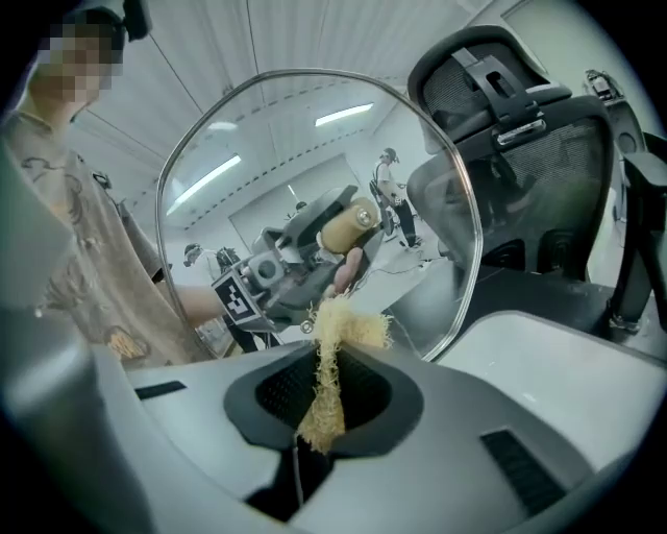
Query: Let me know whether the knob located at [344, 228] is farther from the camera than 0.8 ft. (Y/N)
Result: N.
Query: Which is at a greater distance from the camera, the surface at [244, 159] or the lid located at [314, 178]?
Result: The lid located at [314, 178].
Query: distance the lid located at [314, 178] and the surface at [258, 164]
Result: 4.8 ft.
